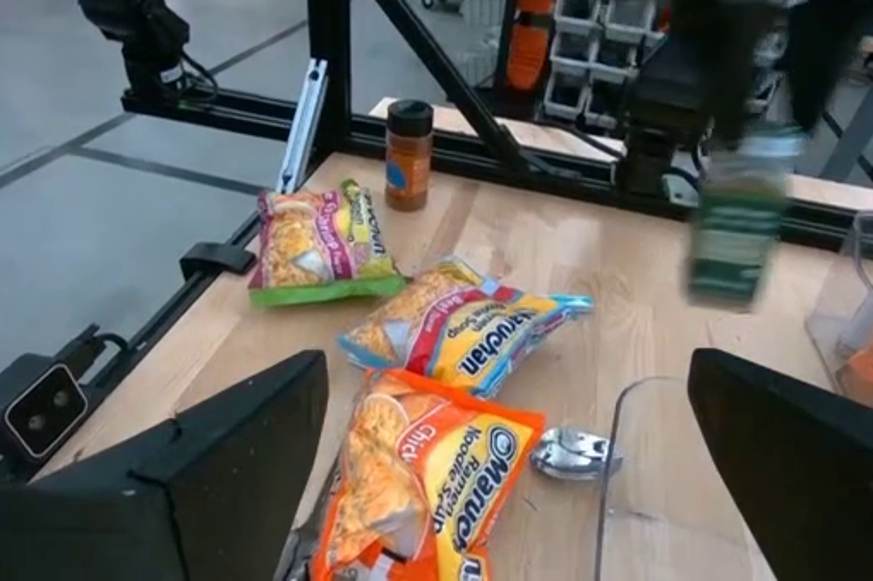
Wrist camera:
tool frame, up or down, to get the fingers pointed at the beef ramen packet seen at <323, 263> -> Down.
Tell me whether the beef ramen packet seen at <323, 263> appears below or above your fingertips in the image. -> Above.
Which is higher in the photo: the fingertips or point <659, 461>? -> The fingertips.
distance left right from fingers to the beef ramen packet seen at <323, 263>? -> 11.6cm to the left.
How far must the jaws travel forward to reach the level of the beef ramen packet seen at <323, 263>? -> 32.6cm.
